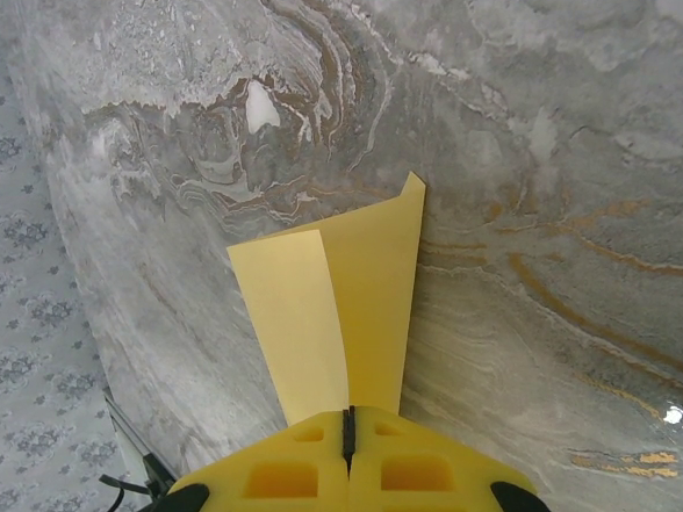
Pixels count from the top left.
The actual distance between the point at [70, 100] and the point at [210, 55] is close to 0.249 metres.
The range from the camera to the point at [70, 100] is 0.360 metres.
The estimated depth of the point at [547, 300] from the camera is 0.099 metres.
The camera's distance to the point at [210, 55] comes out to 0.179 metres.
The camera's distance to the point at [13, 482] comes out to 0.606 metres.
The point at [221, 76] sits 0.177 metres from the camera.
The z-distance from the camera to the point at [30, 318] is 0.606 metres.
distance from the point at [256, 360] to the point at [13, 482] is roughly 0.607 metres
